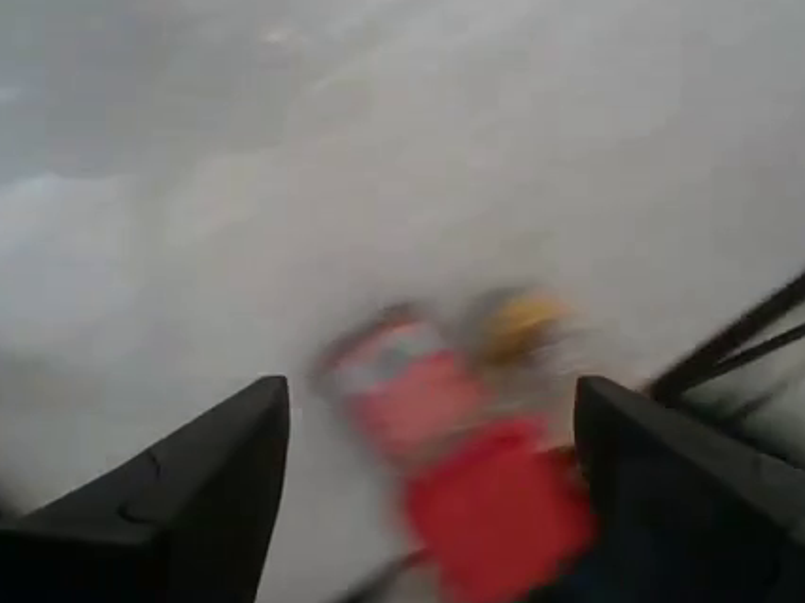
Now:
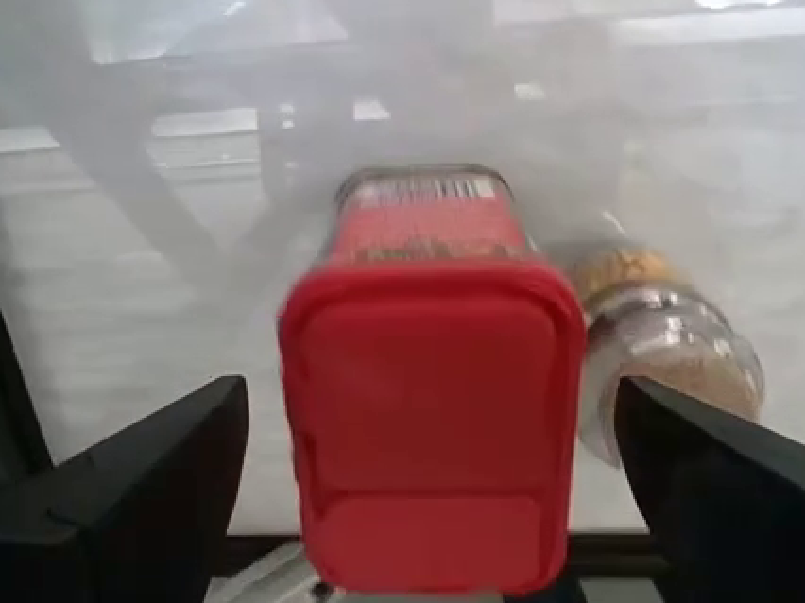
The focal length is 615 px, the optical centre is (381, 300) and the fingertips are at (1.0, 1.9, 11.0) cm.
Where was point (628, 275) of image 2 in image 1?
[524, 322]
